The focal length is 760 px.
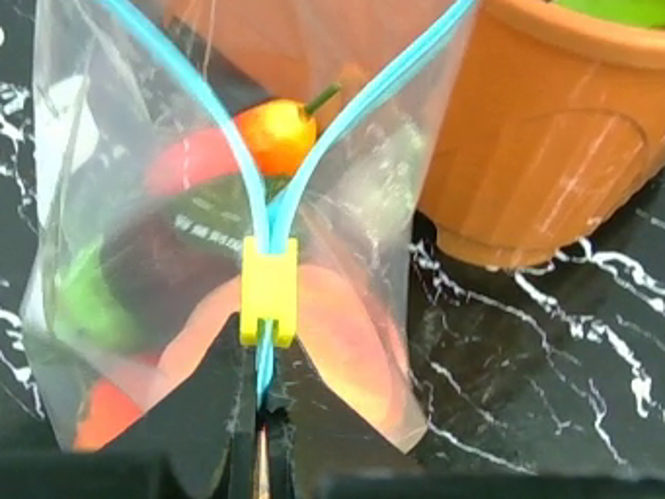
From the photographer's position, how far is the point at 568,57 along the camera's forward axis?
28.7cm

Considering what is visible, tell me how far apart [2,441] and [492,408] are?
8.80 inches

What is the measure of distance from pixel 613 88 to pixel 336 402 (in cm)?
23.3

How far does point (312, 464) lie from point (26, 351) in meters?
0.291

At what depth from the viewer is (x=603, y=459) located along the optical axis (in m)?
0.360

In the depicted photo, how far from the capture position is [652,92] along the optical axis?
11.83 inches

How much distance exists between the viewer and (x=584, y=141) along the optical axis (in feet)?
1.063

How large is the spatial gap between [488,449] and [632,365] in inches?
3.78

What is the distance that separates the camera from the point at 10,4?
1.637 ft

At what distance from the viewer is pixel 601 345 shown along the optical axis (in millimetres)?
400

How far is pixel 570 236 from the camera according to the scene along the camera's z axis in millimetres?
401

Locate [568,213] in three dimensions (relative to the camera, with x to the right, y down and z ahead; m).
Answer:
(0.112, -0.017, 0.373)

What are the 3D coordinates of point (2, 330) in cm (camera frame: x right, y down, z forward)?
(-15.7, 3.9, 35.1)

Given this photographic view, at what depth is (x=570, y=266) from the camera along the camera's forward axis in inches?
16.93

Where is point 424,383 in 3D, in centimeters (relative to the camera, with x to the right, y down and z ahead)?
(4.3, 6.4, 37.1)

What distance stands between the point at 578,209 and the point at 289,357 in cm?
28.3

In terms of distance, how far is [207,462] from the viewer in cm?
8.2

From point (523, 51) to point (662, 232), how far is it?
0.211 meters
